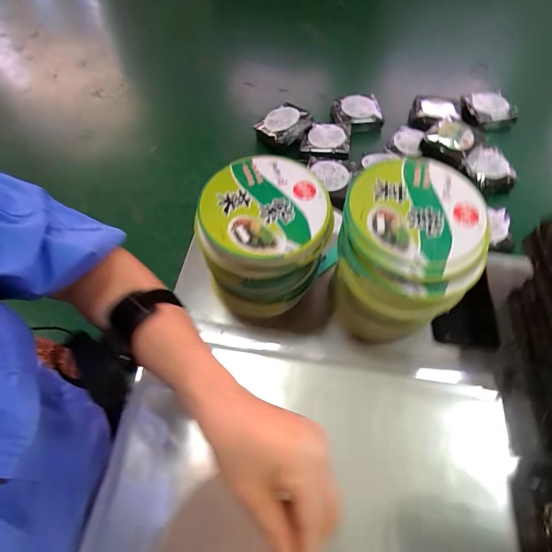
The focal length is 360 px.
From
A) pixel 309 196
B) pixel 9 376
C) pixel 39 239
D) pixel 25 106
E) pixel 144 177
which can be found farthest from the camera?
pixel 25 106

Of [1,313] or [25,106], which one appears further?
[25,106]

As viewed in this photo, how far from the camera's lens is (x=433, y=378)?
445 mm

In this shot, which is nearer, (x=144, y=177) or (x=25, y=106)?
(x=144, y=177)

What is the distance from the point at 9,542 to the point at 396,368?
39.0 centimetres

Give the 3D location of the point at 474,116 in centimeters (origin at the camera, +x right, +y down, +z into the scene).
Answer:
(88.4, -71.0, 161.9)

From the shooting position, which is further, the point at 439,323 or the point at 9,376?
the point at 439,323

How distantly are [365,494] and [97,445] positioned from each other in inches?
12.49

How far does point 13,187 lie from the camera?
0.298 m

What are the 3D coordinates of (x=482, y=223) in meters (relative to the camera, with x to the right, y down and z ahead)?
(0.202, -0.051, 0.357)

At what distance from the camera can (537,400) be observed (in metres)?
0.413

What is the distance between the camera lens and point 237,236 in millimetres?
365

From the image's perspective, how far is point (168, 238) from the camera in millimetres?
1317

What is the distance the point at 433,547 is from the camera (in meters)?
0.400

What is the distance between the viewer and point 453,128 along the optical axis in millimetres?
1403

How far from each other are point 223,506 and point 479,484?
293 millimetres

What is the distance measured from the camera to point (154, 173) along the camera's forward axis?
1.399 meters

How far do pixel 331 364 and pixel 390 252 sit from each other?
0.183 metres

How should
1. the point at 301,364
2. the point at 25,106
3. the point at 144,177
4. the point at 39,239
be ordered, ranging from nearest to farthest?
the point at 39,239
the point at 301,364
the point at 144,177
the point at 25,106

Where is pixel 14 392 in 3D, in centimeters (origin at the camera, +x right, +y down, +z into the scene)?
(-18.1, 8.1, 25.2)

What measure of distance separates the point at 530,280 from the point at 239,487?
0.451 metres

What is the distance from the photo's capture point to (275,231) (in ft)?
1.200

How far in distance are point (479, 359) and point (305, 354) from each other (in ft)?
0.725
